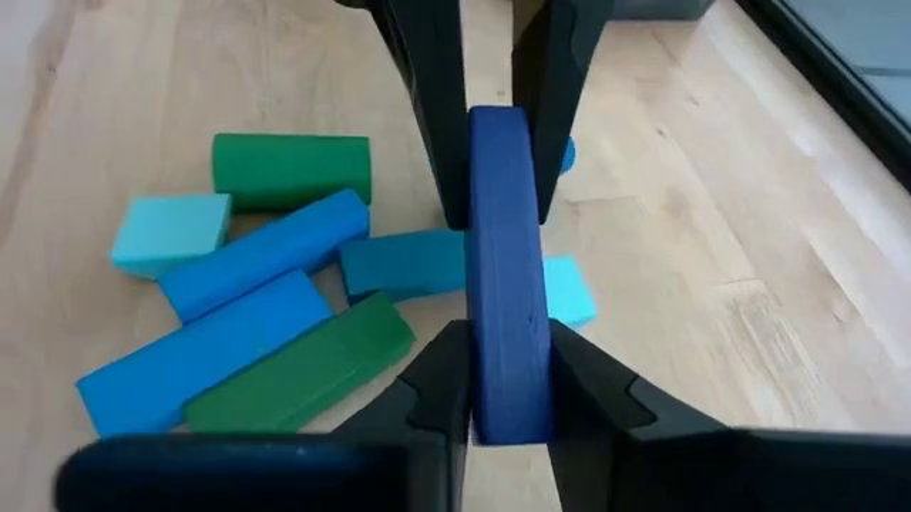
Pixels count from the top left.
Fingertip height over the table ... 2.8in
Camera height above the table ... 6.6in
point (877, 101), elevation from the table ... 0.7in
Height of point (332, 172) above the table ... 0.9in
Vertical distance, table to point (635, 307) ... 0.0in
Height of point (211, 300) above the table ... 0.7in
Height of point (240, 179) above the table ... 0.9in
